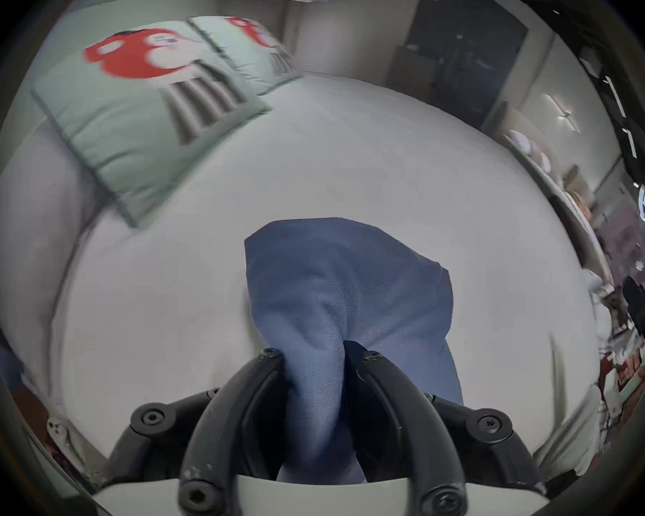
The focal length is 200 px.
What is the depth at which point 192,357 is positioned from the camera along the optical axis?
0.14 metres

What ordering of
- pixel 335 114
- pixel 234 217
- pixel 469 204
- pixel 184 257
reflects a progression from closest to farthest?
pixel 184 257 < pixel 234 217 < pixel 469 204 < pixel 335 114

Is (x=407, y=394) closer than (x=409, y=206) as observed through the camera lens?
Yes

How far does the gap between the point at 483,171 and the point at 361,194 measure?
500mm

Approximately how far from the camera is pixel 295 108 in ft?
1.41

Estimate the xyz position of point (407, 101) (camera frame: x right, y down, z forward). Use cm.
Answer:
(40.5, -75.9, 72.7)

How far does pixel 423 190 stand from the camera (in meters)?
0.31

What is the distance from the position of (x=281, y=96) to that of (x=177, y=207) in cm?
50.5

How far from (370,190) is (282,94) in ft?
1.66

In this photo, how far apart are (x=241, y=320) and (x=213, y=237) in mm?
103

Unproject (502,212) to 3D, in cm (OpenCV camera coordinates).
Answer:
(43.4, -11.2, 35.3)

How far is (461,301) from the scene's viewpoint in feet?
0.70

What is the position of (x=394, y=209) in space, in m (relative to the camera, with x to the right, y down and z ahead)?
(0.103, -0.070, 0.273)

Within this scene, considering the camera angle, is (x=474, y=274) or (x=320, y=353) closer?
(x=320, y=353)

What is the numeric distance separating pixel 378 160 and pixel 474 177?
11.79 inches

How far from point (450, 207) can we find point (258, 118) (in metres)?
0.44

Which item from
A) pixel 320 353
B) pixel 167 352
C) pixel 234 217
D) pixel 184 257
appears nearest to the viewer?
pixel 320 353

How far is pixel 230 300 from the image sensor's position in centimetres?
17.7

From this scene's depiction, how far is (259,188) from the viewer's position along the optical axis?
255 mm

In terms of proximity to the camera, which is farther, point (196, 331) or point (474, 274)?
point (474, 274)

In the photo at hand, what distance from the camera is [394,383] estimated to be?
0.218 ft

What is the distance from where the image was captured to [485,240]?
0.28 metres

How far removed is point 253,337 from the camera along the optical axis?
163mm
